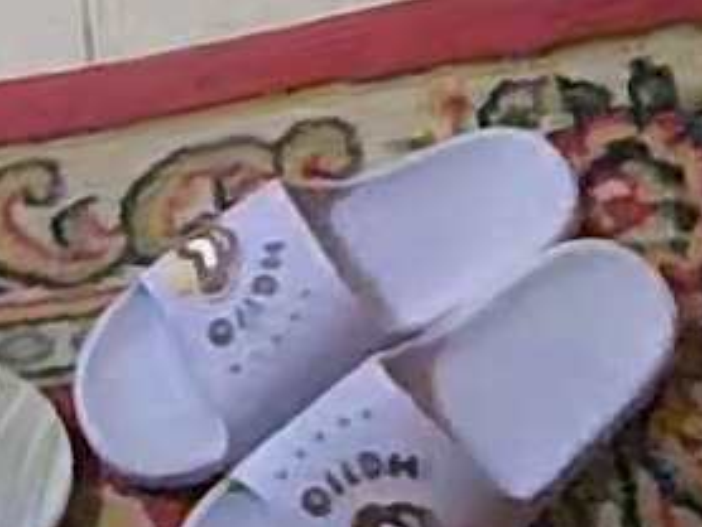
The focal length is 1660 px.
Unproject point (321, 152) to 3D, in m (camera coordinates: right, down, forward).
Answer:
(-0.015, -0.058, 0.875)

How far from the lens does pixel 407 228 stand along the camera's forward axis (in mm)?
822

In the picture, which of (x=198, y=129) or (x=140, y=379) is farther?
(x=198, y=129)

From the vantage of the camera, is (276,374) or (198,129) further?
(198,129)

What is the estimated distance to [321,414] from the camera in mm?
730

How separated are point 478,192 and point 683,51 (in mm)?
141

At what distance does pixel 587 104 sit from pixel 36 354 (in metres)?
0.31

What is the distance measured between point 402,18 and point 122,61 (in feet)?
0.50

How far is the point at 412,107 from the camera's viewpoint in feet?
2.89

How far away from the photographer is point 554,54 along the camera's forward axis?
89.1 centimetres

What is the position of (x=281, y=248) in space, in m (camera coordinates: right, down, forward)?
(-0.032, -0.007, 0.769)

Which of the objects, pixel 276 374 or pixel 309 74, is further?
pixel 309 74

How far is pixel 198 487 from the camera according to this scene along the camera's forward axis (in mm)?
779

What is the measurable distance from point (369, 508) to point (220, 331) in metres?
0.11

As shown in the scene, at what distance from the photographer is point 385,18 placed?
2.968 ft

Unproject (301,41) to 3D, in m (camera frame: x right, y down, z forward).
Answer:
(-0.027, -0.119, 0.901)

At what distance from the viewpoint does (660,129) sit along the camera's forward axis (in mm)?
873

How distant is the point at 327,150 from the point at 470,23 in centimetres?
10.4

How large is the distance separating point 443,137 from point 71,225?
0.647ft

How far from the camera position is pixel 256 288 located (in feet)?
2.51

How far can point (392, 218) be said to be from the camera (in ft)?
2.72
